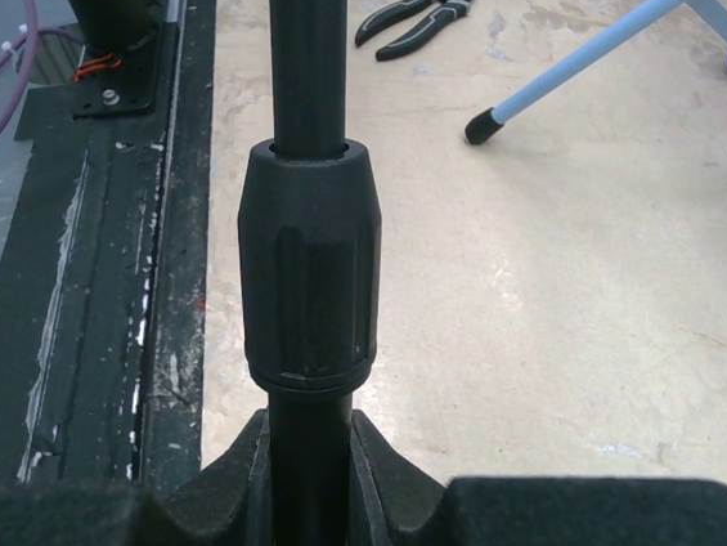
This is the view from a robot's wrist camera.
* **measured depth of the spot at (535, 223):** 40.0 cm
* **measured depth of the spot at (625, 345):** 35.0 cm
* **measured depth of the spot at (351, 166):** 8.7 cm
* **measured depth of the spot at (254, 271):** 9.2 cm
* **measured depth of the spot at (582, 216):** 40.4 cm
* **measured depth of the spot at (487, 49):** 50.5 cm
